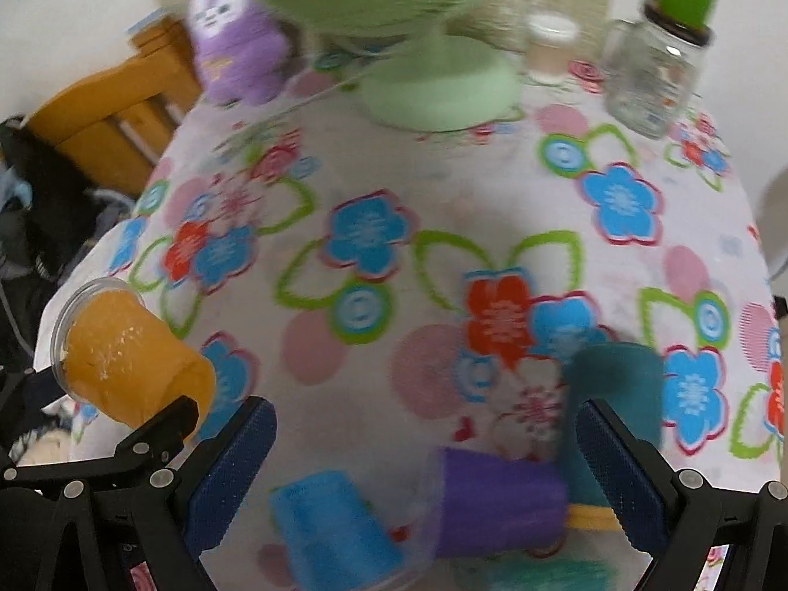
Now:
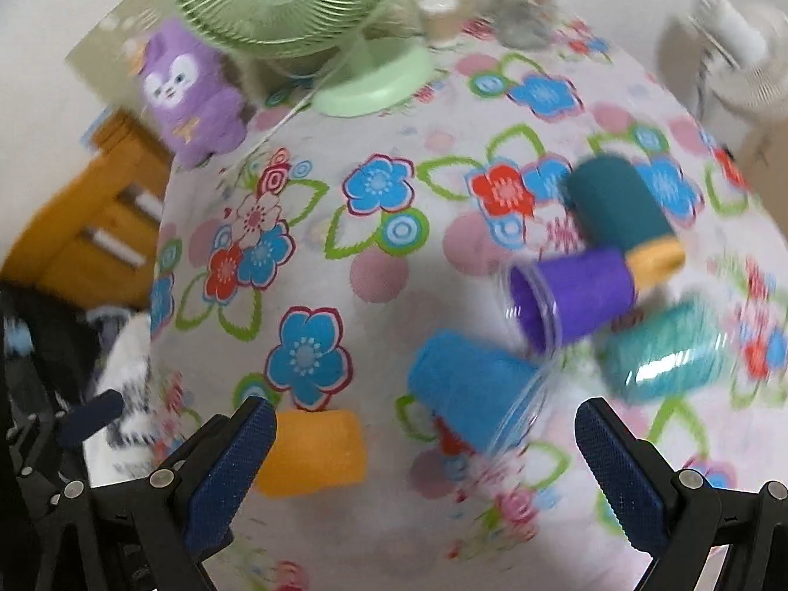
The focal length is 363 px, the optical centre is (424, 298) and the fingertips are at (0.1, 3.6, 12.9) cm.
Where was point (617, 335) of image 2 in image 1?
[522, 561]
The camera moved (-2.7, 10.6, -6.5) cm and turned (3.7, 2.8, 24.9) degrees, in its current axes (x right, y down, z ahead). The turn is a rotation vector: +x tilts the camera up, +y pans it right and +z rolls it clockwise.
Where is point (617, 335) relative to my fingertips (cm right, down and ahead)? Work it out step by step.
Same point in image 1: (522, 561)
Lens distortion: too large to triangulate
Estimated depth ~ 21.9 cm
Right of the camera ~ 13.1 cm
Down from the camera ~ 2.5 cm
Offset = (right, down, depth) - fingertips = (13.1, 2.5, 21.9) - (0.1, 3.6, 12.9) = (13.0, -1.1, 9.0) cm
Would closing now pinch that exact spot? no
